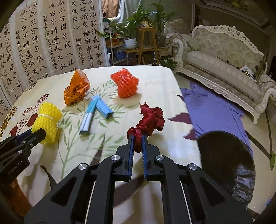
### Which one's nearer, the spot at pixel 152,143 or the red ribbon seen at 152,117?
the red ribbon seen at 152,117

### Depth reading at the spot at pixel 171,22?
220.9cm

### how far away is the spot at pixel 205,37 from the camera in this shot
130.5cm

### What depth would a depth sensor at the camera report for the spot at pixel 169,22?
218.5cm

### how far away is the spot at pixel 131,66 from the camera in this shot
37.1cm

